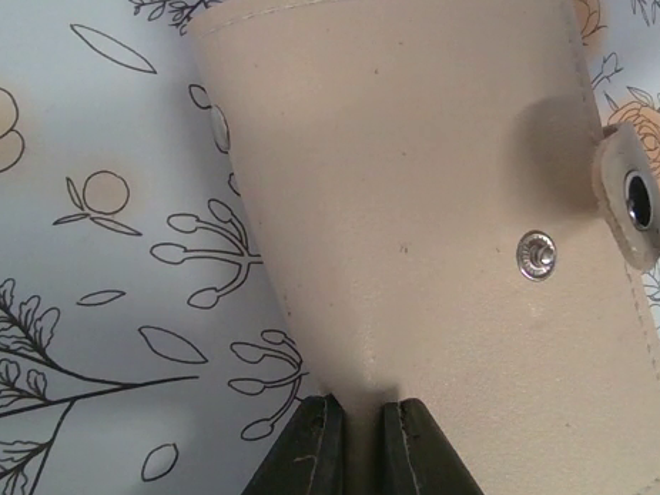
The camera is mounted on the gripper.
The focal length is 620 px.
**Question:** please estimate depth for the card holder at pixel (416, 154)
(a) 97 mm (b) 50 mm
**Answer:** (a)

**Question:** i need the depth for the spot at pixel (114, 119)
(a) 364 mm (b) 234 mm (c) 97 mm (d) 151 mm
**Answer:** (c)

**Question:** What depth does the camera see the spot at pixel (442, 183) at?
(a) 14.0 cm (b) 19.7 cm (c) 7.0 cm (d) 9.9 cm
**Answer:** (d)

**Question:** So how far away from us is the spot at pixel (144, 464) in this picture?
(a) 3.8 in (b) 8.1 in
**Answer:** (a)

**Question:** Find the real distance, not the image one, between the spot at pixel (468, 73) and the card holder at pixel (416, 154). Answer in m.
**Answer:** 0.019 m

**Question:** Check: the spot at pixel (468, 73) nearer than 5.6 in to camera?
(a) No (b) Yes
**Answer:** (b)

